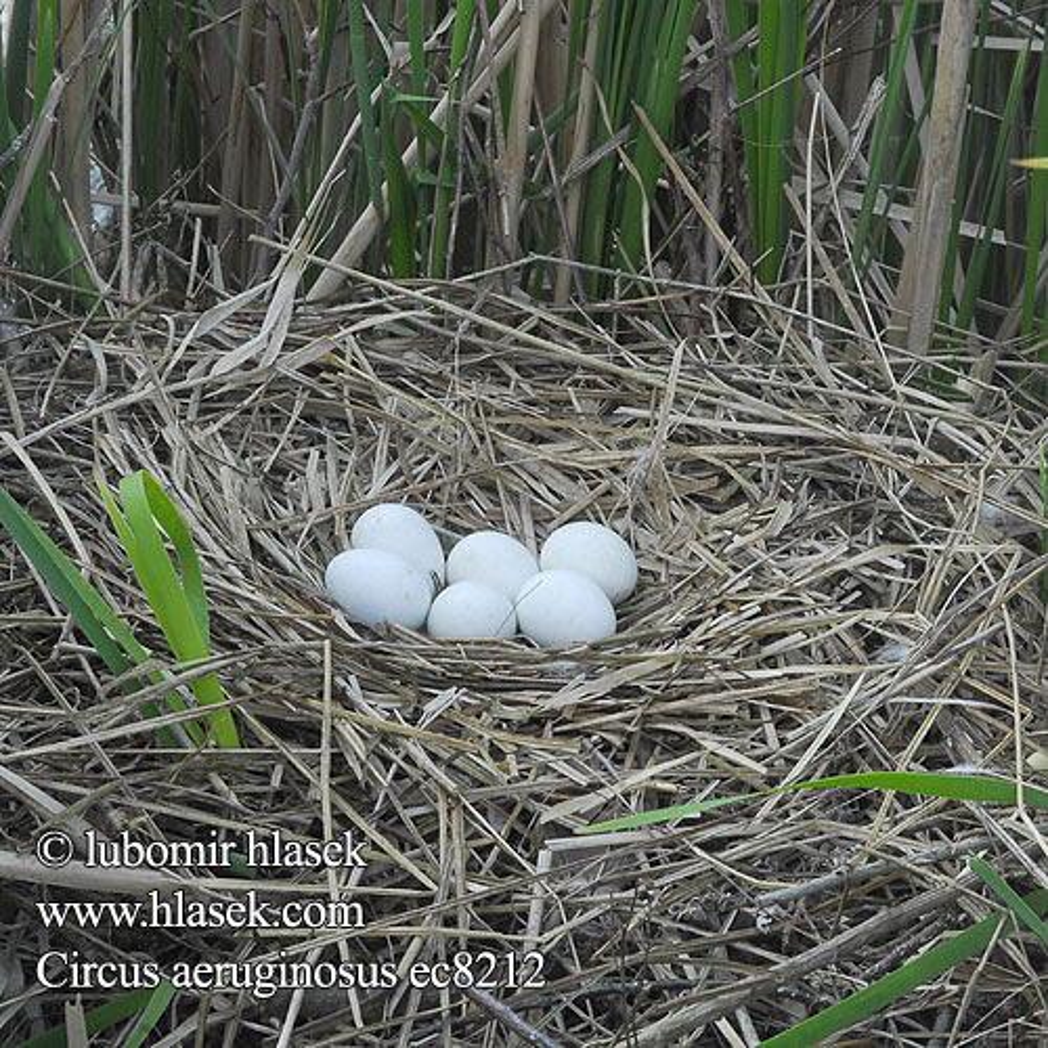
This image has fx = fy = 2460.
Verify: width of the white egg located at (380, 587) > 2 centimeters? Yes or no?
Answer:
Yes
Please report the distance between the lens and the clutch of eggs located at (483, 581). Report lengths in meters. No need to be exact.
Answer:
1.11 meters
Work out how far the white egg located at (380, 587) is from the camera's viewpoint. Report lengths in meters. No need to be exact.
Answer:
1.08 meters
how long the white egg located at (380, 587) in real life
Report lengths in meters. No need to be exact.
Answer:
0.05 meters
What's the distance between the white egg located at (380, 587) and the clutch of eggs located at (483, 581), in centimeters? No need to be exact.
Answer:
5 centimeters
